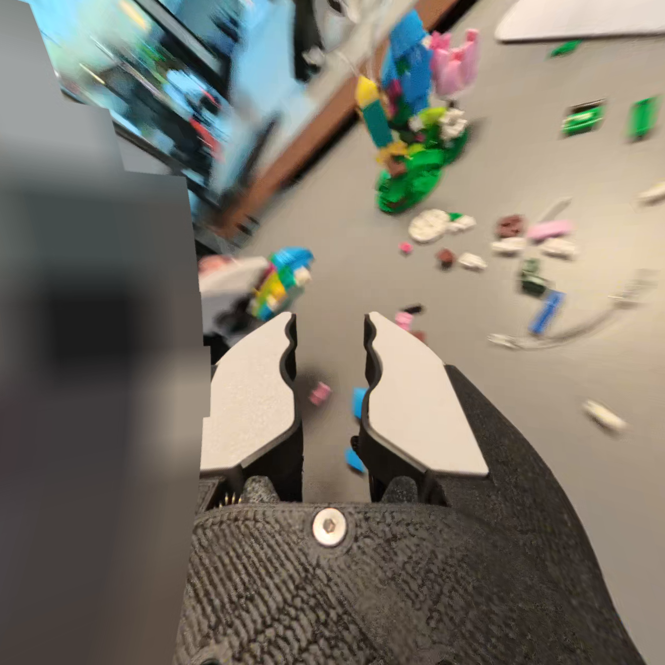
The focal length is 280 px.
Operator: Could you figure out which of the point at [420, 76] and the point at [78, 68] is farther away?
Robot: point at [78, 68]
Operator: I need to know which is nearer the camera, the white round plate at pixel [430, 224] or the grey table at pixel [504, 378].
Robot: grey table
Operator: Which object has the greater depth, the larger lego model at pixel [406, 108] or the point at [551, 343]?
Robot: larger lego model at pixel [406, 108]
